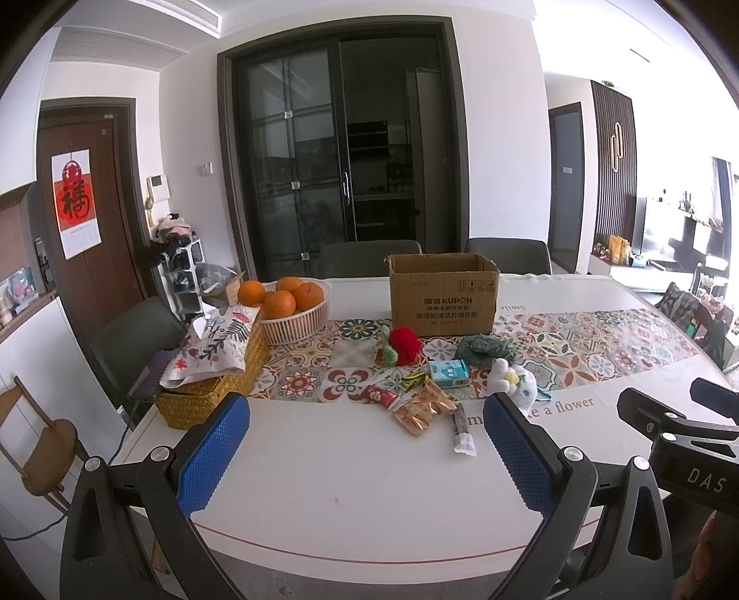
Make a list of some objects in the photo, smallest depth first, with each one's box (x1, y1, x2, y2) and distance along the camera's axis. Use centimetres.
- white snack stick: [450, 402, 476, 456], 36.2 cm
- woven basket: [156, 322, 269, 430], 38.2 cm
- white plush toy: [486, 358, 538, 415], 40.0 cm
- brown snack bag: [393, 380, 455, 437], 40.8 cm
- red snack packet: [361, 385, 398, 408], 47.1 cm
- blue tissue pack: [428, 360, 471, 389], 47.9 cm
- dark green cloth: [454, 335, 516, 369], 52.5 cm
- red knitted flower: [388, 327, 422, 366], 53.2 cm
- cardboard box: [389, 254, 500, 336], 57.6 cm
- orange fruit: [262, 290, 296, 319], 60.7 cm
- white plastic basket: [260, 277, 331, 346], 63.1 cm
- orange fruit: [293, 282, 324, 311], 64.1 cm
- orange fruit: [276, 276, 303, 293], 68.6 cm
- orange fruit: [237, 280, 266, 306], 69.6 cm
- cardboard box: [202, 273, 243, 307], 181.2 cm

